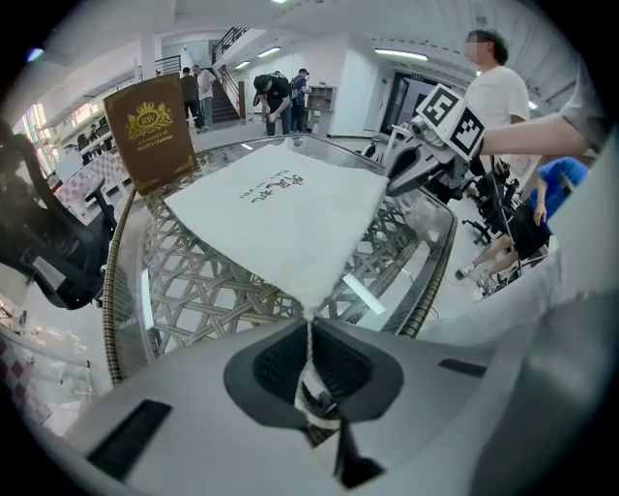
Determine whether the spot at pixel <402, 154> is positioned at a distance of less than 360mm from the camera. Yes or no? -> Yes
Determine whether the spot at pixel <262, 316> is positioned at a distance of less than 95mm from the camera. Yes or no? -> No
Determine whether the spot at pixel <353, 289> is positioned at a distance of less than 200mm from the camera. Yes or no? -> Yes
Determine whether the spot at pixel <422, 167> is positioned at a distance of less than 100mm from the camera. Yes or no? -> No
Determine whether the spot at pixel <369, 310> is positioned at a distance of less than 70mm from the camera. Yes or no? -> No
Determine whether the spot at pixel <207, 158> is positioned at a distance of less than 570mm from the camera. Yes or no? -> Yes
